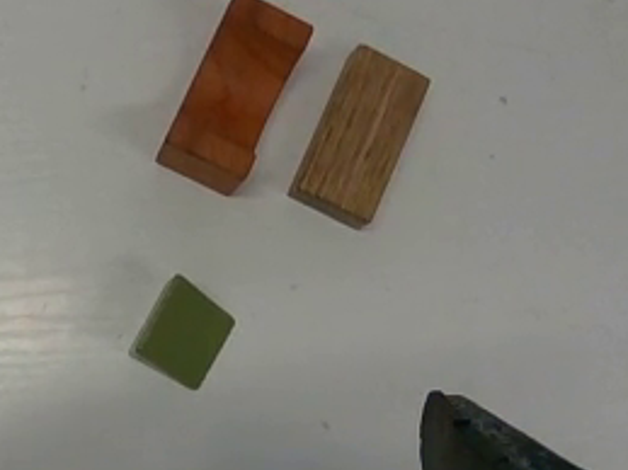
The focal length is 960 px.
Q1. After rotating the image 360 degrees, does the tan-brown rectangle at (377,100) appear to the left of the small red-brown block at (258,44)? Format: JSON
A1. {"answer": "no"}

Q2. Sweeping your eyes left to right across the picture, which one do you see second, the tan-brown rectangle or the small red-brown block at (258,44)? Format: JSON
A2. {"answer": "the tan-brown rectangle"}

